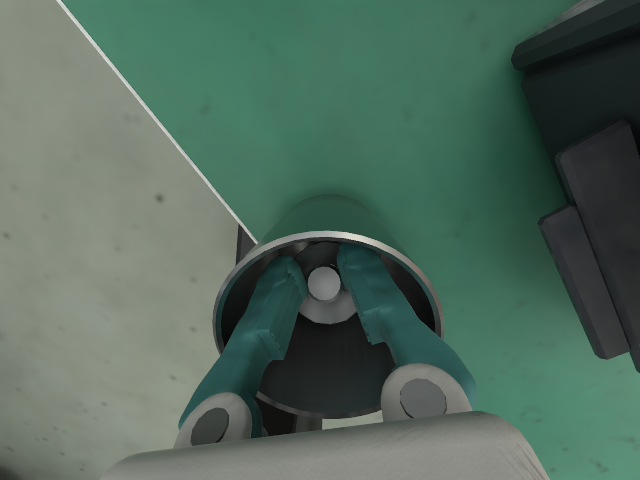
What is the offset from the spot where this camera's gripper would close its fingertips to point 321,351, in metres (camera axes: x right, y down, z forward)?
(0.000, 0.043, 0.011)

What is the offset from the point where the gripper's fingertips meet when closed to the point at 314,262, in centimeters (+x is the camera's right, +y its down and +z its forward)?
(-0.3, -0.2, 0.7)

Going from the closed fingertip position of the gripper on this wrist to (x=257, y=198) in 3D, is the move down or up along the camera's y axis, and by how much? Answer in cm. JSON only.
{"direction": "up", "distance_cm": 3.8}

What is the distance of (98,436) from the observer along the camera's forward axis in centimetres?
154.9

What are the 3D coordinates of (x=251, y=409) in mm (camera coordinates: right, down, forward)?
(-18, 45, 70)

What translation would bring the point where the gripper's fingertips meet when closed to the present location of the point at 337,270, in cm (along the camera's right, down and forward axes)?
(0.7, 0.1, -0.2)

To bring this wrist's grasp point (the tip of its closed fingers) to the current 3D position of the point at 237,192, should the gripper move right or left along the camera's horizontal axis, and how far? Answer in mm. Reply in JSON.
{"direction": "left", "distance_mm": 49}

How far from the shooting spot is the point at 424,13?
0.402ft

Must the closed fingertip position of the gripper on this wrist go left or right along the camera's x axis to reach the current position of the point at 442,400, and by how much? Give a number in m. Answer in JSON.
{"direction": "right", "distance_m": 0.025}

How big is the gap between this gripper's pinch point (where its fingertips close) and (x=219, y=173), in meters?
0.084

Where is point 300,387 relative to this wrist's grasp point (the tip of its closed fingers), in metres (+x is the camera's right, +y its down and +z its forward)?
(-0.009, 0.050, -0.008)

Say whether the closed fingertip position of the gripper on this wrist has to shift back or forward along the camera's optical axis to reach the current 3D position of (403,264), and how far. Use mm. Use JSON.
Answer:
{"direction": "back", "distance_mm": 42}

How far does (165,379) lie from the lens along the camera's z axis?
1.358m

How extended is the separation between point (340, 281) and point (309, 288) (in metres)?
0.014

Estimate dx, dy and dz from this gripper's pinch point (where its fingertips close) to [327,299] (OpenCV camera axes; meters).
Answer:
(0.003, 0.013, -0.004)

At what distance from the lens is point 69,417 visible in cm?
150.0

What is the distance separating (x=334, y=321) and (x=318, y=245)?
37 mm

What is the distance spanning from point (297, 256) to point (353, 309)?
0.037 m

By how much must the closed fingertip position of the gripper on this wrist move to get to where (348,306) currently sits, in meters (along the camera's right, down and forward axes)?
(0.013, 0.018, 0.003)

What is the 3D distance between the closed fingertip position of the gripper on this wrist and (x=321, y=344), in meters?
0.044
